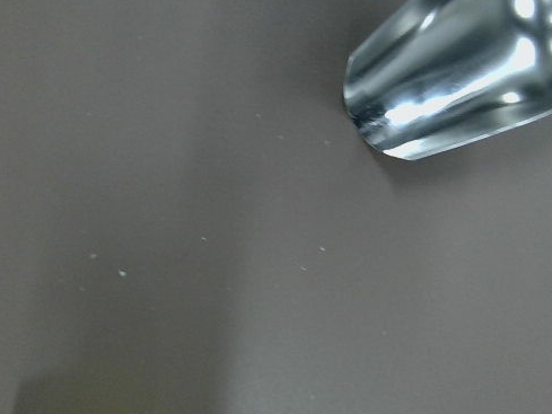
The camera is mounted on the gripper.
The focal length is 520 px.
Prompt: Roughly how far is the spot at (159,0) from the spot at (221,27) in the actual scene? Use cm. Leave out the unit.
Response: 4.0

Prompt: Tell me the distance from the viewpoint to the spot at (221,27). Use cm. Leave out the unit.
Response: 31.1

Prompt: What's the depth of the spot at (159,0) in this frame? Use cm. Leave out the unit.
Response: 31.1

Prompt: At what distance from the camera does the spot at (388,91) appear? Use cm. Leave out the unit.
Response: 28.4

